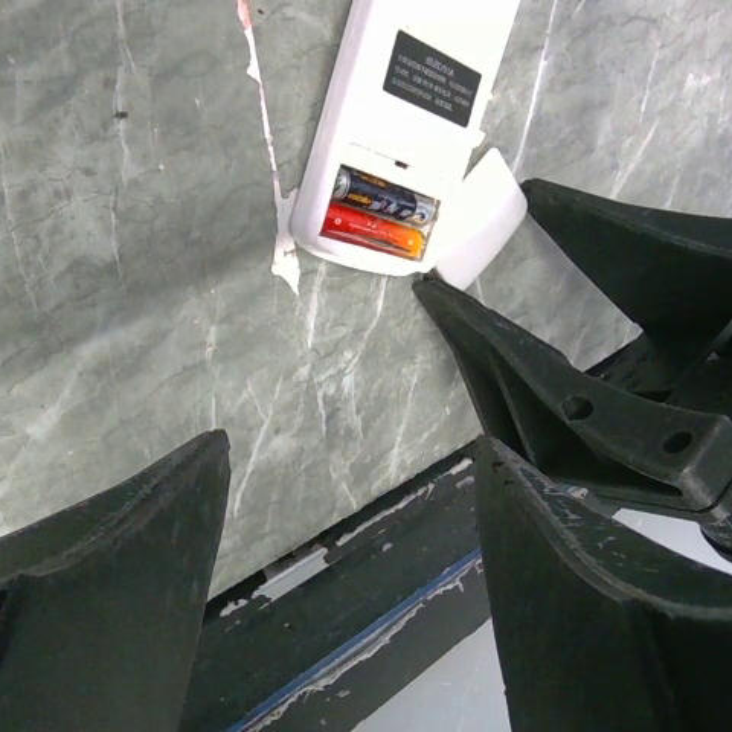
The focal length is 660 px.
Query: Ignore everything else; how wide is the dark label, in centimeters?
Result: 1.6
